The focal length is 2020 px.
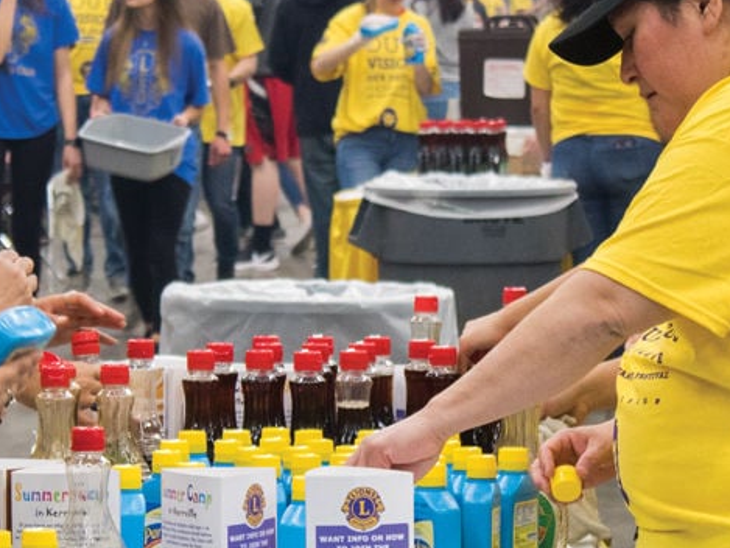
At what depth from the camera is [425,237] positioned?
6441 millimetres

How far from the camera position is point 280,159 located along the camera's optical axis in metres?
11.8

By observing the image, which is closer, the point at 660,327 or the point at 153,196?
the point at 660,327

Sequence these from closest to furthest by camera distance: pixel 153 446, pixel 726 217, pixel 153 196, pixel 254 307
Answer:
pixel 726 217 → pixel 153 446 → pixel 254 307 → pixel 153 196

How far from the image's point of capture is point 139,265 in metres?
8.22

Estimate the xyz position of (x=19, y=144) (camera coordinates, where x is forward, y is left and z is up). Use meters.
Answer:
(8.03, 1.38, 0.52)

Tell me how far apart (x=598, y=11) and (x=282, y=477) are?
2.42ft

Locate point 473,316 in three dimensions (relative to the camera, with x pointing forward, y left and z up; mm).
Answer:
(6537, -349, -138)

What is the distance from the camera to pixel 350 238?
6584mm

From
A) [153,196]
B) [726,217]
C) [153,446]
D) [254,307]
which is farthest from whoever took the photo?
[153,196]

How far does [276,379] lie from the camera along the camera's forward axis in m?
3.06

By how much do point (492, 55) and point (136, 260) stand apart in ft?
7.60

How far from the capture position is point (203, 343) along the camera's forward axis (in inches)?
193

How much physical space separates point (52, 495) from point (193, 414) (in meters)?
0.77

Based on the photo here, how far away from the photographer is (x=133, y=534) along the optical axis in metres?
2.38

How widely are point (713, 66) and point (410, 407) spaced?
1.06 metres

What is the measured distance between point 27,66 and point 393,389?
507cm

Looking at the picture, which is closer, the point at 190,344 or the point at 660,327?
the point at 660,327

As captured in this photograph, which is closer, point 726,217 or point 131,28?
point 726,217

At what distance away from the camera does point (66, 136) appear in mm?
8801

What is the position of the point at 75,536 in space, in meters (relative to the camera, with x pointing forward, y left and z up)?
(2.27, 0.33, -0.30)

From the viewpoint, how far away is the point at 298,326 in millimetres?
4914

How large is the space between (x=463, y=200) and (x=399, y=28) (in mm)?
2085
